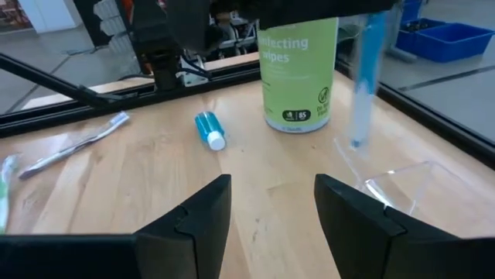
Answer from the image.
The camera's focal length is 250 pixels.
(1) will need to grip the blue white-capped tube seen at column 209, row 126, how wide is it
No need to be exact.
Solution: about 4cm
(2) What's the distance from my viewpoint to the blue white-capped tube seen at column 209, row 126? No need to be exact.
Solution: about 40cm
